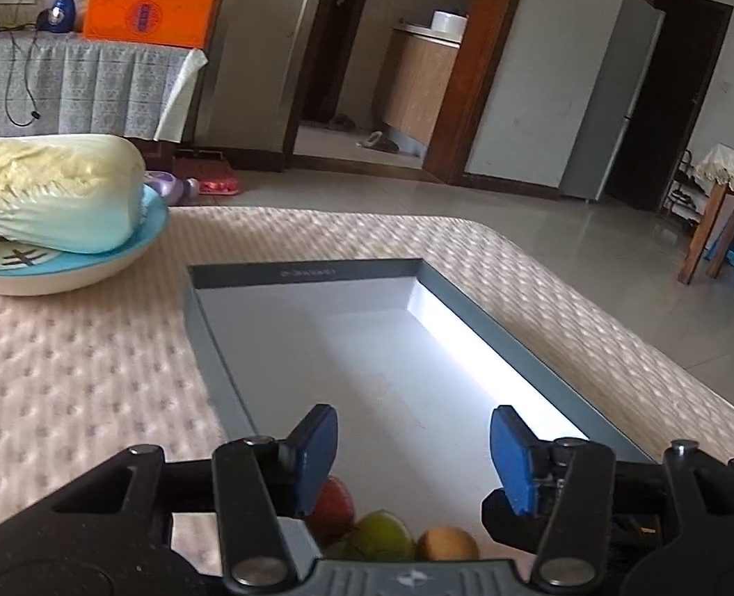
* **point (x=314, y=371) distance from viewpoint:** 0.303m
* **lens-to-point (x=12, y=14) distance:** 1.361m
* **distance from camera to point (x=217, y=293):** 0.319m
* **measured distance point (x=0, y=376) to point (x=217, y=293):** 0.146m
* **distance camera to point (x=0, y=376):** 0.228m
